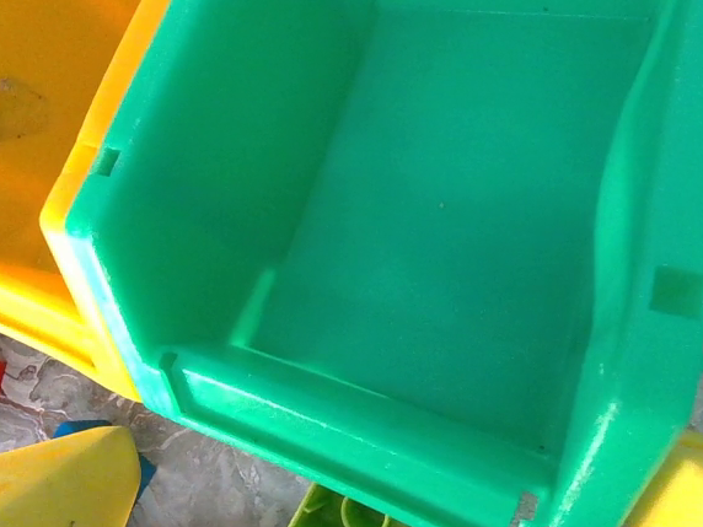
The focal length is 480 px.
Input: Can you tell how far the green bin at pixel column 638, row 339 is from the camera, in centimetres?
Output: Somewhere near 6.4 cm.
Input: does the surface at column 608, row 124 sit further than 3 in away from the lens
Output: Yes.
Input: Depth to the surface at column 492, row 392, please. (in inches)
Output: Its depth is about 5.5 in.
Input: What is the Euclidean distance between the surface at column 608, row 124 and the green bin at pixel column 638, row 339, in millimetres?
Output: That's roughly 109 mm.
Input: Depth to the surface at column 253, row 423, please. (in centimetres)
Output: The depth is 12.4 cm.
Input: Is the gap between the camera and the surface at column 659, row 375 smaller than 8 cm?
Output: Yes.
